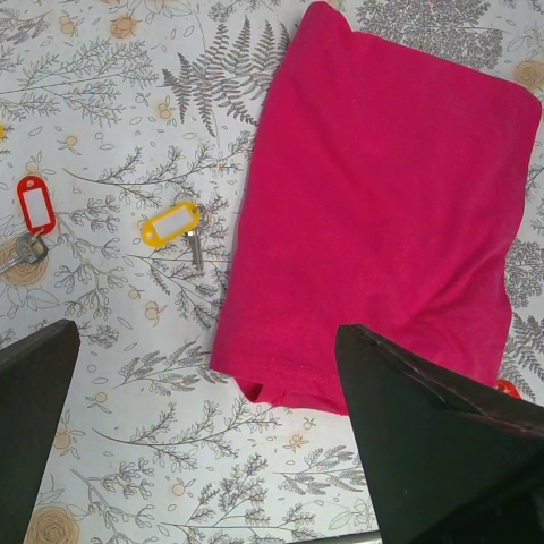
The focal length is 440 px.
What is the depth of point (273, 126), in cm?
35.1
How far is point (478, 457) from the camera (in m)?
0.072
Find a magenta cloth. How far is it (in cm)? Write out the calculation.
Location: (385, 201)
Opposite edges: (246, 193), (508, 247)
Apparent size = √((508 - 246)² + (247 - 193)²) = 268 px
Actual size ≈ 21.1 cm
Depth = focal length × actual size / apparent size = 440 × 21.1 / 268 = 34.6 cm
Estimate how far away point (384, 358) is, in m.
0.113
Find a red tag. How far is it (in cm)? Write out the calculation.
Location: (35, 201)
Opposite edges: (21, 209), (50, 201)
Apparent size = √((50 - 21)² + (209 - 201)²) = 30 px
Actual size ≈ 2.2 cm
Depth = focal length × actual size / apparent size = 440 × 2.2 / 30 = 32.3 cm
